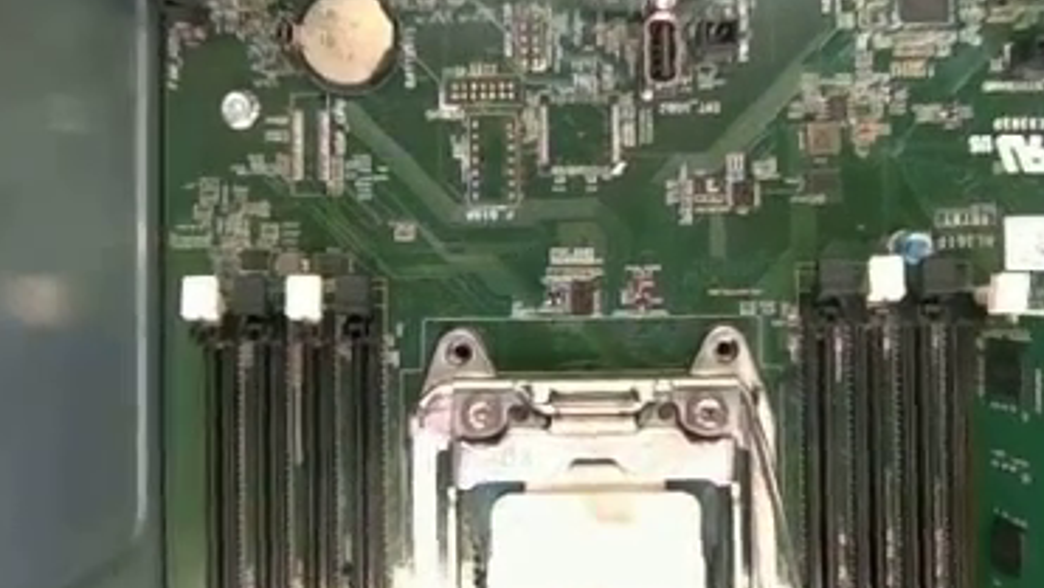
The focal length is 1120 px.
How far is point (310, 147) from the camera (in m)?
0.237
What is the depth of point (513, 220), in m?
0.236
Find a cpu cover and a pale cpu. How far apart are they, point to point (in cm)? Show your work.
Cpu cover: at (595, 420), depth ≈ 22.9 cm
Pale cpu: at (595, 572), depth ≈ 22.5 cm
Gap in the image plane ≈ 3.0 cm
Depth gap = 22.9 − 22.5 = 0.4 cm
Distance = √(gap in the image plane² + depth gap²) = √(3.0² + 0.4²) = 3.0 cm
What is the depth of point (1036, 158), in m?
0.236
